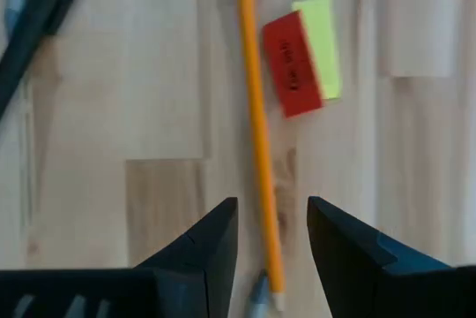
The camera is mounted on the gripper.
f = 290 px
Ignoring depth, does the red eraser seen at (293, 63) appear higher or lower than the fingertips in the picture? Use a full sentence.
In the picture, the red eraser seen at (293, 63) appears higher than the fingertips.

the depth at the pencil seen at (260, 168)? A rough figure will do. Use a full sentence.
From the viewpoint of this photo, the pencil seen at (260, 168) is 143 mm away.

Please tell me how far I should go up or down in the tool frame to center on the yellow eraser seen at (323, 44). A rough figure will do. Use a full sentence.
In the gripper's frame, the yellow eraser seen at (323, 44) sits relative to its pointing line, up or down, at 60 mm up.

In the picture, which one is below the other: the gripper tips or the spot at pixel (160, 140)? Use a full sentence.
In the picture, the gripper tips are below the spot at pixel (160, 140).

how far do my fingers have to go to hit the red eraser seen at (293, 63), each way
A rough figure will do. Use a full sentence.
In gripper coordinates, the offset from the fingertips to the red eraser seen at (293, 63) is 11 mm to the right, 51 mm up and 52 mm forward.

